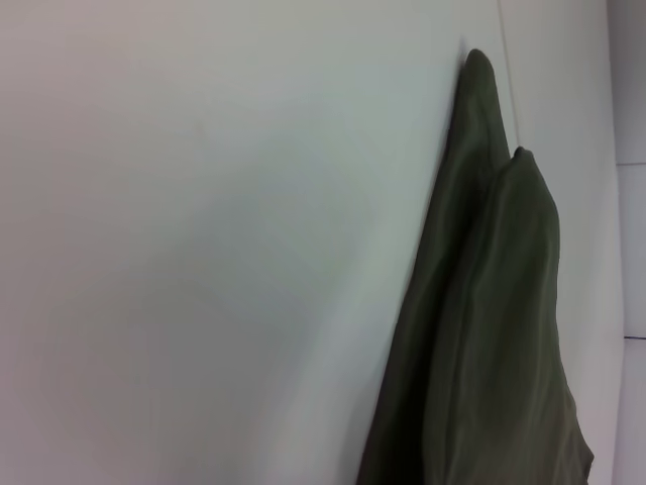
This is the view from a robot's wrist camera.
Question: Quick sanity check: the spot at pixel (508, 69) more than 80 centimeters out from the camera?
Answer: No

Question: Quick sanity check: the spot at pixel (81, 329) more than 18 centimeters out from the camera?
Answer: No

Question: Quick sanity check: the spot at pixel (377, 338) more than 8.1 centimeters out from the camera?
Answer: Yes

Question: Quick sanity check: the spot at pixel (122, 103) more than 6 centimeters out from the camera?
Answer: Yes

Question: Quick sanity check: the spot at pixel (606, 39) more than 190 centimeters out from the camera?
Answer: No

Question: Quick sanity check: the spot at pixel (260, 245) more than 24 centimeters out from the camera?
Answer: No

